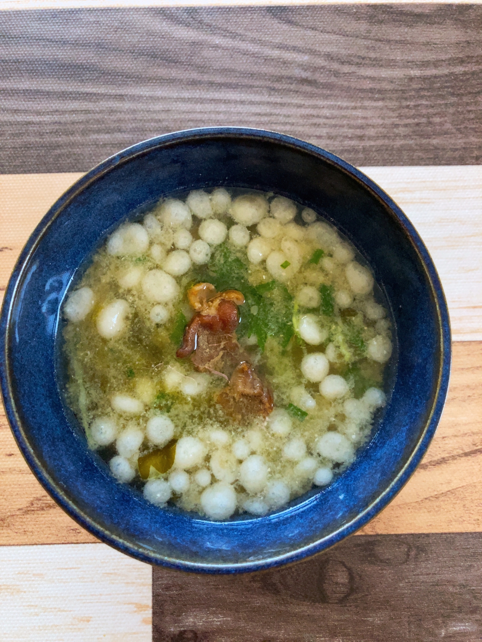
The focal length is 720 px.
Q: Please report the distance between the lens and the browned meat seen at (223, 351). (Unit: m) Roughly is fine.
A: around 0.24 meters
Q: What is the true 3D distance from the browned meat seen at (223, 351) to the spot at pixel (151, 209), in m? Roughly is fine.
A: around 0.05 meters
Q: Is the spot at pixel (357, 361) less than 0.3 meters from the camera? Write 1 for yes and 0 for no.
A: 1
Q: In this picture, how far from the camera is the spot at pixel (141, 9), in m? Roughly is fine.
A: around 0.25 meters
Q: For this image, determine the depth of the spot at pixel (151, 209). (Unit: m) Roughly is fine.
A: around 0.24 meters
Q: camera to the spot at pixel (220, 199) distance pls
(Unit: m) Roughly is fine.
A: around 0.24 meters
